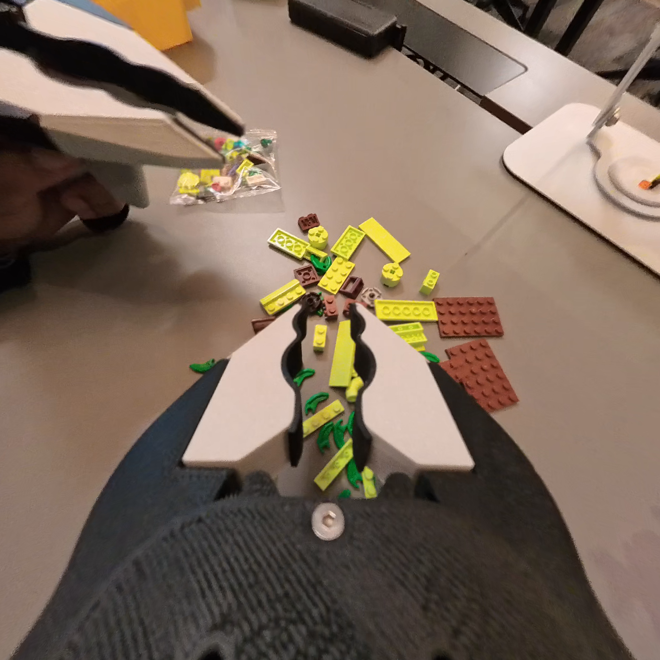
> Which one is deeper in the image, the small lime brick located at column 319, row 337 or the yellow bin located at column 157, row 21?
The yellow bin
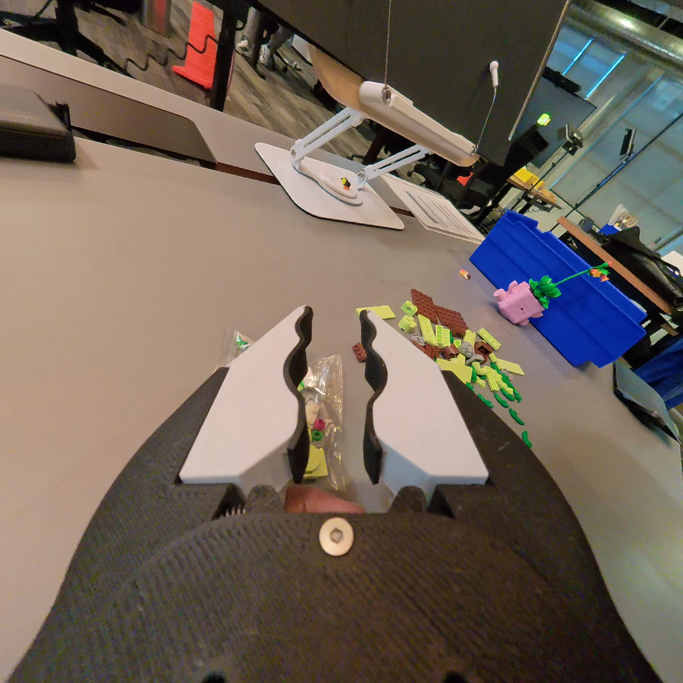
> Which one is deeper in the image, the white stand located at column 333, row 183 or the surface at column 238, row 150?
The white stand located at column 333, row 183
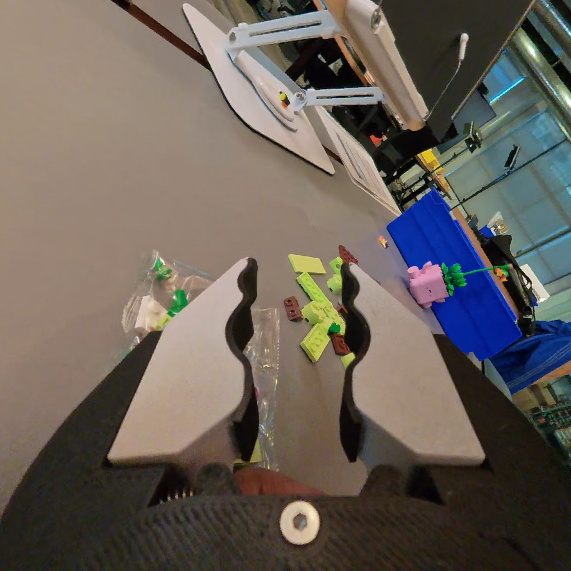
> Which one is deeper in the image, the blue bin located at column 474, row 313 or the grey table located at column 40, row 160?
The blue bin
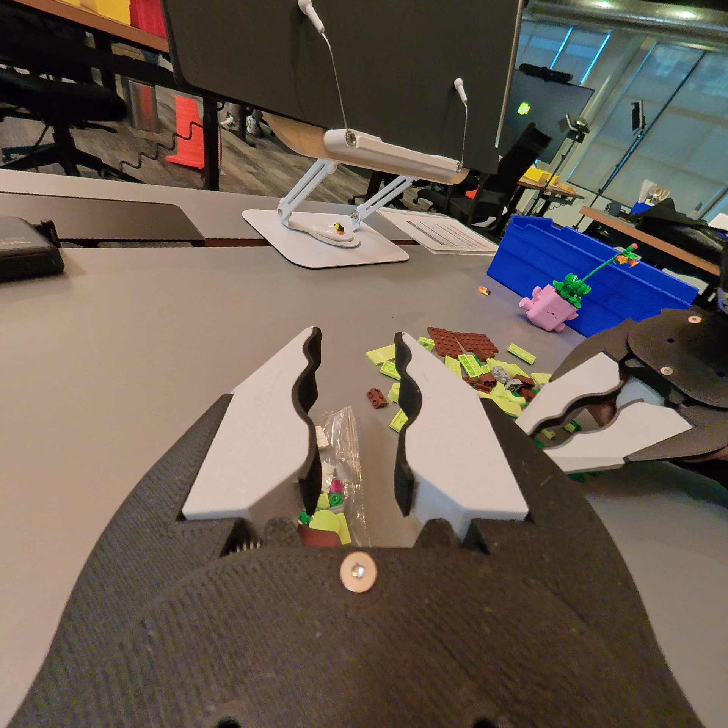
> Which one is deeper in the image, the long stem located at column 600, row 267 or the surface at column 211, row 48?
The long stem located at column 600, row 267
